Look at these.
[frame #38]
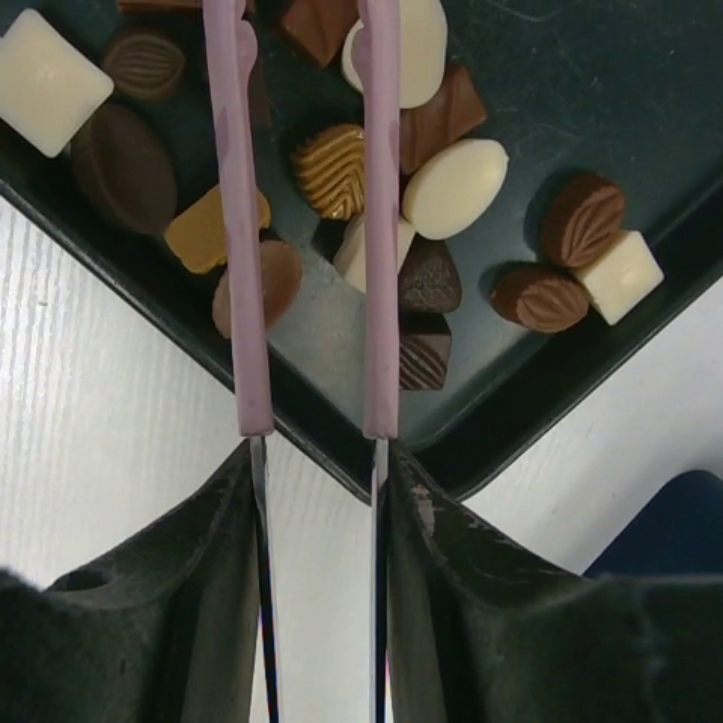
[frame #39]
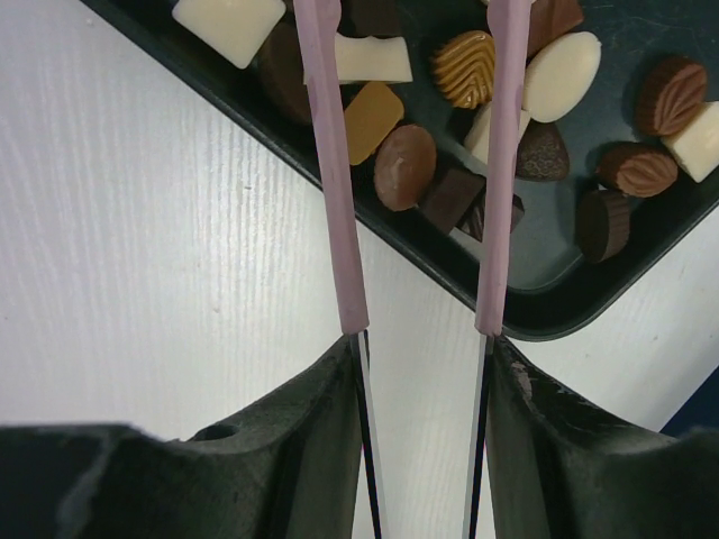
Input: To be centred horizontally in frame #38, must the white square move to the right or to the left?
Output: right
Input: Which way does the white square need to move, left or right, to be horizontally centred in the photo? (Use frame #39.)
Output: left
